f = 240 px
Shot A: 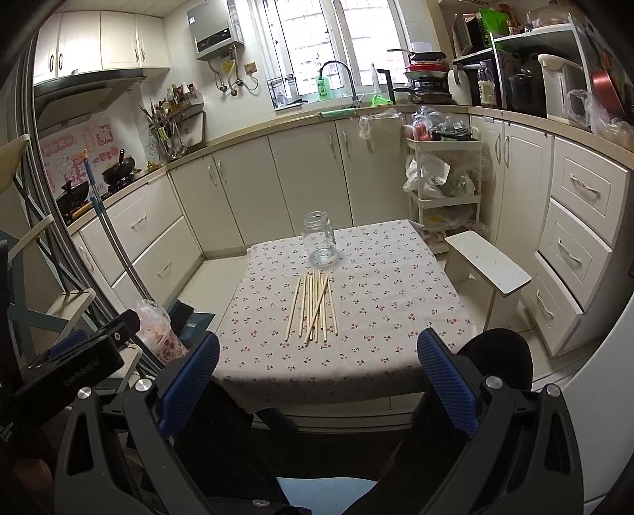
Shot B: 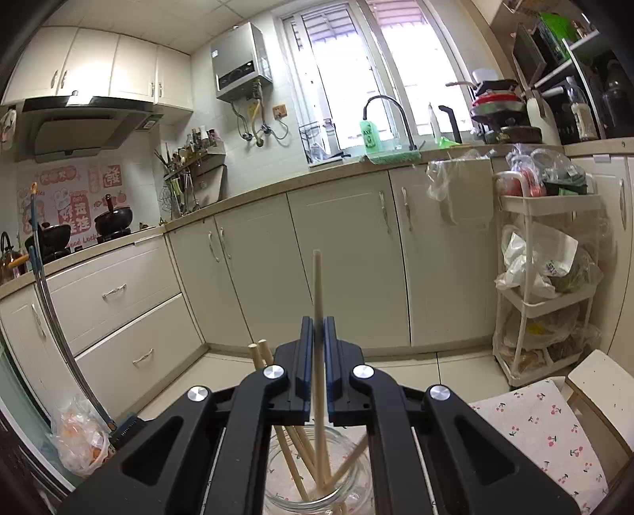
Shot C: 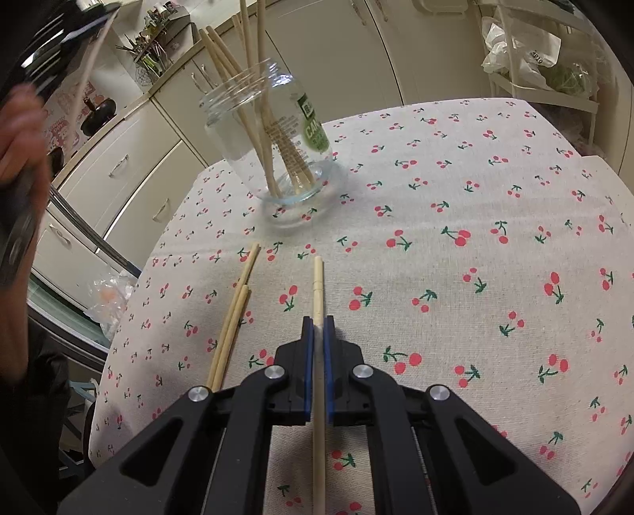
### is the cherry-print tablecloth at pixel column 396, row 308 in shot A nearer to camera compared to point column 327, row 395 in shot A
no

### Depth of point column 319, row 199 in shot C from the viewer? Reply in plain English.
It's roughly 19.9 cm from the lens.

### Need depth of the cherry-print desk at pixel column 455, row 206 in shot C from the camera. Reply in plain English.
14.0 cm, roughly.

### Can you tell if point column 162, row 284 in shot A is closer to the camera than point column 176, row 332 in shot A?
no

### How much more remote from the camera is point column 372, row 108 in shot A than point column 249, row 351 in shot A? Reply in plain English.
About 58.7 cm further away.

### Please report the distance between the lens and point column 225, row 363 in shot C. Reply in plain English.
The camera is 14.2 cm from point column 225, row 363 in shot C.

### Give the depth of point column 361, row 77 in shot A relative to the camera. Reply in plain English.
I'd say 141.2 cm.

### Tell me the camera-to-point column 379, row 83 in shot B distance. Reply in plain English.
Estimated at 118.5 cm.

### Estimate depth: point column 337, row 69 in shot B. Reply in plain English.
Estimated at 123.5 cm.

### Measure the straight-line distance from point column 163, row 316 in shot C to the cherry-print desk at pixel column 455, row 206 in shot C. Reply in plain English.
Around 26.4 cm, point to point.

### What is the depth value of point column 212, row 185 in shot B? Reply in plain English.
The camera is 147.9 cm from point column 212, row 185 in shot B.

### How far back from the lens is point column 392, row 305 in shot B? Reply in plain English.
Estimated at 88.0 cm.

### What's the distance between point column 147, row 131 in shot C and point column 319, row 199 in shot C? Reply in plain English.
Estimated: 129.6 cm.

